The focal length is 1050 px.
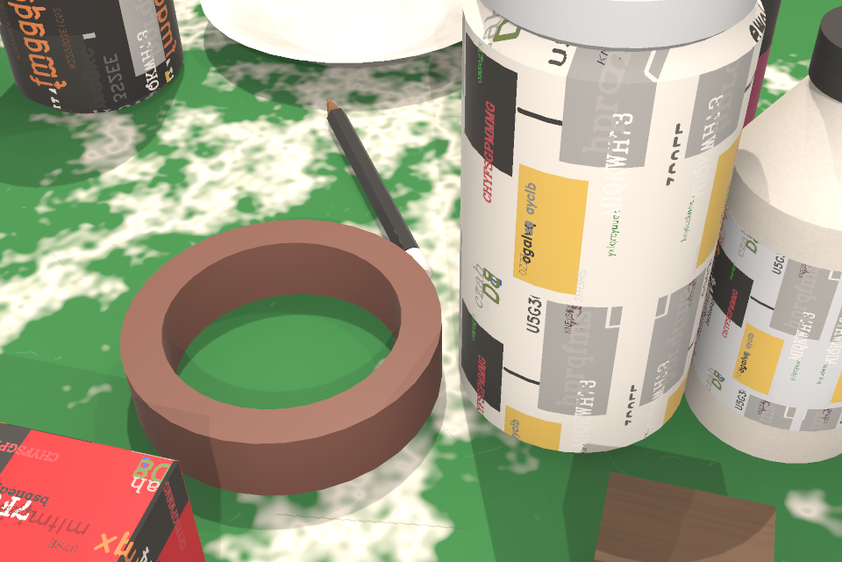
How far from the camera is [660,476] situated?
0.316 metres

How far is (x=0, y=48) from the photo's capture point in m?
0.516

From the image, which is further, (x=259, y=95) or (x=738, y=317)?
(x=259, y=95)

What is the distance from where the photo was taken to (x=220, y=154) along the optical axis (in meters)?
0.445

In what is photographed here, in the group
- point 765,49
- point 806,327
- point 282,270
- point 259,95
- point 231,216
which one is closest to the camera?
point 806,327

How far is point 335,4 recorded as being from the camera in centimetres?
53.6

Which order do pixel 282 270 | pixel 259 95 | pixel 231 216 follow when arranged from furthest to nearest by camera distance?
pixel 259 95 > pixel 231 216 > pixel 282 270

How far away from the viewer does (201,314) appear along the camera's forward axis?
1.189 ft

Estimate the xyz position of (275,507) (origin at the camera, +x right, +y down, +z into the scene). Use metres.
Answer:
(-0.043, 0.067, 0.310)

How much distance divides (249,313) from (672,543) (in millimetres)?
177

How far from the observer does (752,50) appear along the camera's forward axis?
24.3 centimetres

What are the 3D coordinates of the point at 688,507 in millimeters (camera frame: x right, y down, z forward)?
(67, 57, 263)

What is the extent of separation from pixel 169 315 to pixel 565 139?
157 mm

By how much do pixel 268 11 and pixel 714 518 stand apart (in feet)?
1.191

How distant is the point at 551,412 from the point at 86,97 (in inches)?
10.48

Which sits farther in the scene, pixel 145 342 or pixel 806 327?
pixel 145 342

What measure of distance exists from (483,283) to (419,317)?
0.154 ft

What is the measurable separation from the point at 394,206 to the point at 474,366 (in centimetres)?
10.4

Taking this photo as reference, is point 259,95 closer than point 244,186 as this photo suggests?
No

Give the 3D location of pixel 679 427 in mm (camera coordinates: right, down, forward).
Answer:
(81, 46, 330)

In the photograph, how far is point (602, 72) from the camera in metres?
0.232

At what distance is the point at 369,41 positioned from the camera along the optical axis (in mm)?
507

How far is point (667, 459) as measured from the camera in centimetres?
32.1
